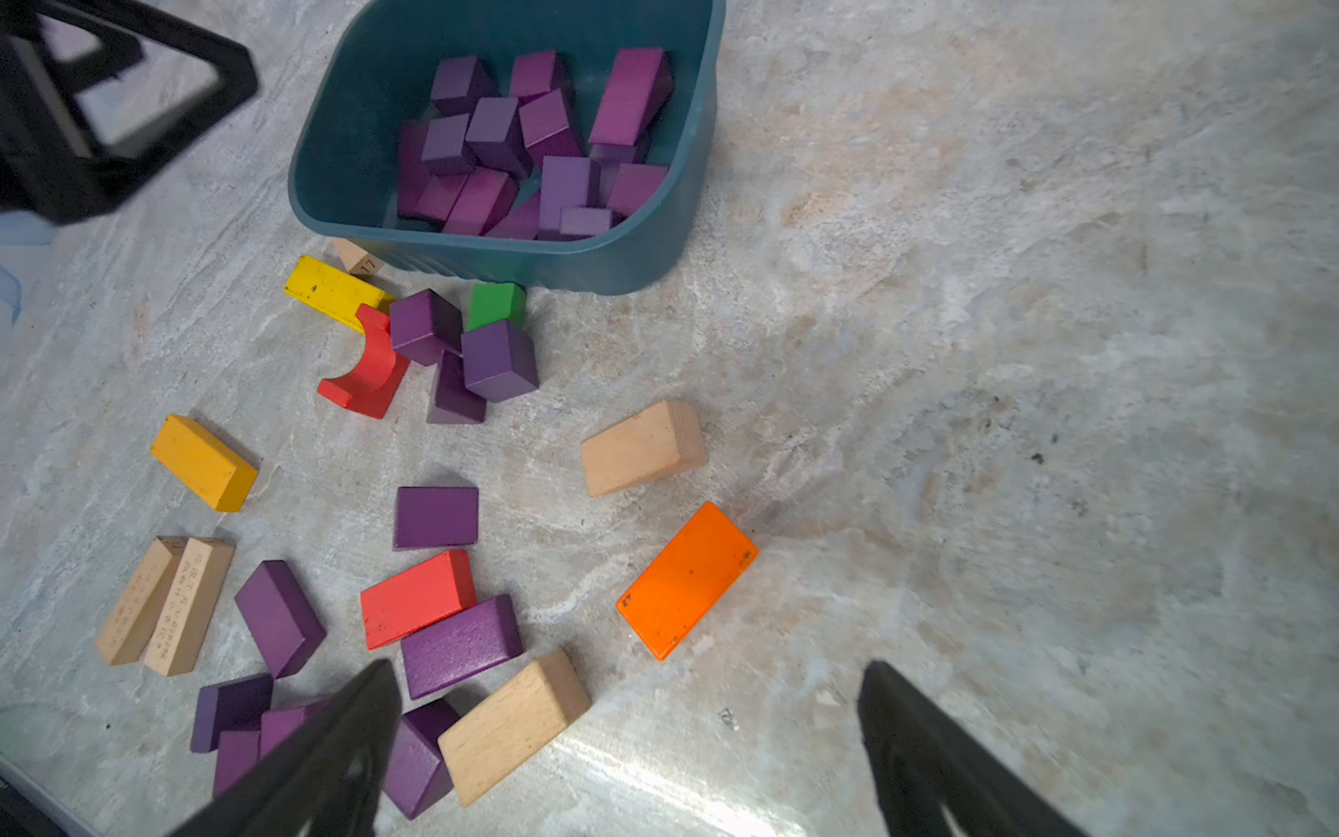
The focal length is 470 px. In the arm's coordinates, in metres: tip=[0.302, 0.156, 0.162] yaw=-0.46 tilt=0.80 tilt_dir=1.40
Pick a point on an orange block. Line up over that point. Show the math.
Orange block: pixel (689, 579)
Where the gripper would land: (725, 618)
Error right in the image ≈ -0.013 m
Error up in the image ≈ 0.017 m
Image right, in the arm's axes = (cos(yaw), sin(yaw)) = (cos(-0.46), sin(-0.46)) = (0.896, -0.444)
Image up, in the arm's axes = (-sin(yaw), cos(yaw)) = (0.444, 0.896)
Move = error right * image right + error up * image up = -0.013 * (0.896, -0.444) + 0.017 * (0.444, 0.896) = (-0.004, 0.021) m
New position = tip + move = (0.302, 0.156) + (-0.004, 0.021) = (0.298, 0.177) m
Length of the move = sqrt((-0.004)^2 + 0.021^2) = 0.021 m
Lined up already (within 0.02 m)? 0.021 >= 0.02, so no
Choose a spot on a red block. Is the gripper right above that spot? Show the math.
Red block: pixel (417, 598)
Where the gripper would land: (725, 618)
Error right in the image ≈ -0.168 m
Error up in the image ≈ 0.005 m
Image right, in the arm's axes = (cos(yaw), sin(yaw)) = (cos(-0.46), sin(-0.46)) = (0.896, -0.444)
Image up, in the arm's axes = (-sin(yaw), cos(yaw)) = (0.444, 0.896)
Move = error right * image right + error up * image up = -0.168 * (0.896, -0.444) + 0.005 * (0.444, 0.896) = (-0.148, 0.079) m
New position = tip + move = (0.302, 0.156) + (-0.148, 0.079) = (0.154, 0.235) m
Length of the move = sqrt((-0.148)^2 + 0.079^2) = 0.168 m
Lined up (within 0.02 m)? 0.168 >= 0.02, so no
